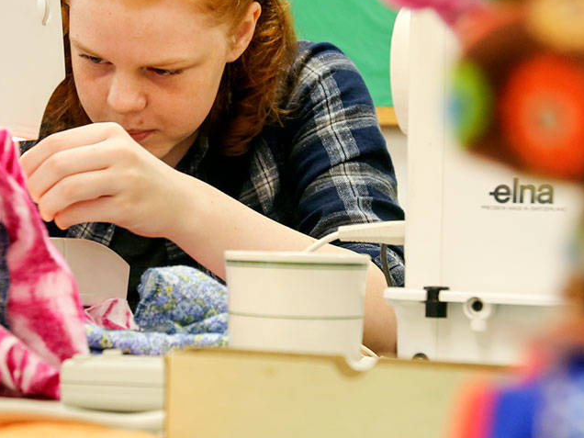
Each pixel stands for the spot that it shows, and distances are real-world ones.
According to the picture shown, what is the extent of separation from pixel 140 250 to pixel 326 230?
11.1 inches

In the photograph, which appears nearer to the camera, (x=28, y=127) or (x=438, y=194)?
(x=438, y=194)

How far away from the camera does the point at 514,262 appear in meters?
0.62

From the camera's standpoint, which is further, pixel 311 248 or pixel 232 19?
pixel 232 19

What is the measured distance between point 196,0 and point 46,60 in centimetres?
27

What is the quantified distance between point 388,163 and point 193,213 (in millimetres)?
455

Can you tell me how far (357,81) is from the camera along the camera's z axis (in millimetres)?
1417

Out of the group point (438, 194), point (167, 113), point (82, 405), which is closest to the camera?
point (82, 405)

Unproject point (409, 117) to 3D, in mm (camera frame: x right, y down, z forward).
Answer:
(84, -73, 655)

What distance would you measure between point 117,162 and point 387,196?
1.63 ft

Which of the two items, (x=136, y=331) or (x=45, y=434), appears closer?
(x=45, y=434)

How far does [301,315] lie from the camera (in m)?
0.49

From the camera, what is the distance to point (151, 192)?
88 centimetres

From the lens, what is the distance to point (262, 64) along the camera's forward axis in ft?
4.35

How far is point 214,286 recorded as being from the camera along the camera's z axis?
68 cm

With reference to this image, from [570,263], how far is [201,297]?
475mm

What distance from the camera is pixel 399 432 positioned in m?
0.39

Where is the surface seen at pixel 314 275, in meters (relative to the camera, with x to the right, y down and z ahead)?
(0.01, 0.03, 0.49)

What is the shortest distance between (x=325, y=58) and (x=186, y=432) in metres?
1.10

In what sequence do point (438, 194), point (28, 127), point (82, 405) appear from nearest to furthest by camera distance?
point (82, 405)
point (438, 194)
point (28, 127)

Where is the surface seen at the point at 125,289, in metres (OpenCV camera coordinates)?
(-0.16, 0.07, 0.88)

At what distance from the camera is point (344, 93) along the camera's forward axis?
1380 millimetres

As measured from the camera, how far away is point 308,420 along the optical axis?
391mm
